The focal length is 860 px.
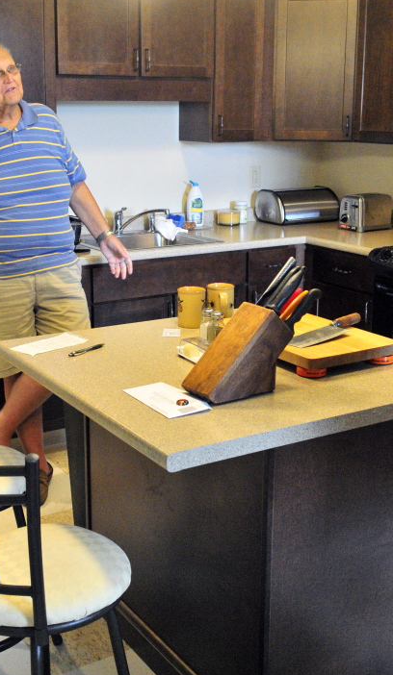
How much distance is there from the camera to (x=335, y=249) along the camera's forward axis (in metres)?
4.21

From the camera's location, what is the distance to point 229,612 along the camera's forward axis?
200 cm

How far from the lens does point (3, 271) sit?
10.6ft

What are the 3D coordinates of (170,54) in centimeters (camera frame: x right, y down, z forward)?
(-12, -132, 404)

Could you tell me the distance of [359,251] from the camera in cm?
403

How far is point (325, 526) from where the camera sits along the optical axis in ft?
6.40

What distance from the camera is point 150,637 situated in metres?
2.34

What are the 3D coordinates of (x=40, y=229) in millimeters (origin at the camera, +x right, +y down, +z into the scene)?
(-585, -407, 3236)

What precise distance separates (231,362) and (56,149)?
1.73 metres

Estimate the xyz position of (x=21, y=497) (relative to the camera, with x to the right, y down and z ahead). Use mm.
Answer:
(-308, 283, 1511)

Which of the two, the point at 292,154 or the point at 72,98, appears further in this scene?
the point at 292,154

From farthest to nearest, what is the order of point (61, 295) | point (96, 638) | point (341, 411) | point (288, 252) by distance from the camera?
1. point (288, 252)
2. point (61, 295)
3. point (96, 638)
4. point (341, 411)

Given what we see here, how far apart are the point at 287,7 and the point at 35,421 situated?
2.44 m

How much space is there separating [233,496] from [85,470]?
704 millimetres

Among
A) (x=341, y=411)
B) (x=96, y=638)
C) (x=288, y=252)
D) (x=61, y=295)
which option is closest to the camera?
(x=341, y=411)

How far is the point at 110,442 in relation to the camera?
7.71 ft

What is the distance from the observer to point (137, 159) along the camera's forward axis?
175 inches

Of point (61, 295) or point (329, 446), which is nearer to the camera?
point (329, 446)

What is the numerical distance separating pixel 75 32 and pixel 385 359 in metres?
2.33

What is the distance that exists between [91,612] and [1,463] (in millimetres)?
613

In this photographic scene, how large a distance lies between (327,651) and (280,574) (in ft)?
0.94

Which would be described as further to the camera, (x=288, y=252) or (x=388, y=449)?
(x=288, y=252)

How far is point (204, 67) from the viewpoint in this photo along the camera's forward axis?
416 cm
